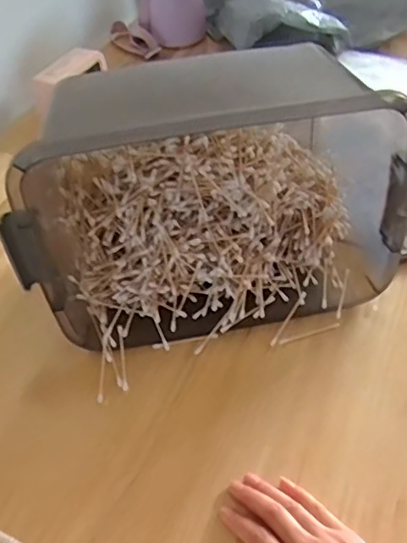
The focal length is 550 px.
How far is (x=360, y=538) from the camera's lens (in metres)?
0.457

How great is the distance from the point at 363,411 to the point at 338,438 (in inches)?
1.59

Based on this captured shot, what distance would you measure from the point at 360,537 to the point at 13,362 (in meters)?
0.382

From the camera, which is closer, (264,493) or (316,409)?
(264,493)

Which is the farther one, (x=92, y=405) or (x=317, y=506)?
(x=92, y=405)

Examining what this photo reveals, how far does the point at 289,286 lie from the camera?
0.628 metres

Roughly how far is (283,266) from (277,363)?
0.398 feet

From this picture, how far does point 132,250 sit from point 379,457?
12.86 inches

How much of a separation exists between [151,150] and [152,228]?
0.082 m

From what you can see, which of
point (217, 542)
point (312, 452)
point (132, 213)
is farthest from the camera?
point (132, 213)

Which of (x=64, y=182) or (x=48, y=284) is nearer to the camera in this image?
(x=48, y=284)

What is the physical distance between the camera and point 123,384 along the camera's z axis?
1.898ft

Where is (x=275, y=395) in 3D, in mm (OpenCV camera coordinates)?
(75, 128, 569)

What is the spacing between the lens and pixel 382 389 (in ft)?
1.862

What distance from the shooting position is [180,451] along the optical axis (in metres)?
0.533

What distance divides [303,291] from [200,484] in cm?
23.8

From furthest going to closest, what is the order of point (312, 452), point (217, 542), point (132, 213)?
point (132, 213) → point (312, 452) → point (217, 542)

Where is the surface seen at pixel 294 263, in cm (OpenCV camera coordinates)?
(10.7, -1.0, 64.9)

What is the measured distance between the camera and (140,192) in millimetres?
580

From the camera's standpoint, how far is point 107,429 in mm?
553

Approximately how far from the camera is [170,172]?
585 mm

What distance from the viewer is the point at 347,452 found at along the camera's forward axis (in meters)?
0.523

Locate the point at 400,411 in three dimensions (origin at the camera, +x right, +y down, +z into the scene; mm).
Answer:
(199, 141, 547)
